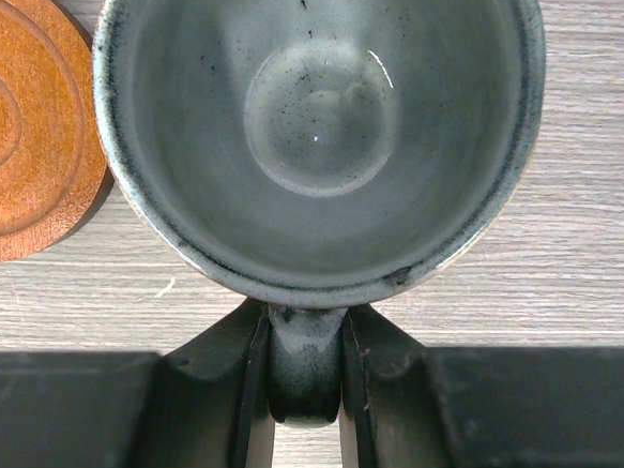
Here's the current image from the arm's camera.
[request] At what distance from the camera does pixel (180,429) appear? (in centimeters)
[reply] 5.2 centimeters
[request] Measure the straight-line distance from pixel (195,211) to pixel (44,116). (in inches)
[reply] 4.3 inches
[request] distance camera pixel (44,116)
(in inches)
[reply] 6.1 inches
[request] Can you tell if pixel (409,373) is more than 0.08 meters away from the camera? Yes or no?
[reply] no
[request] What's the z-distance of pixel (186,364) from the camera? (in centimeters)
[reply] 7.1 centimeters
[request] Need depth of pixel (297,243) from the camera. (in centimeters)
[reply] 10.0 centimeters
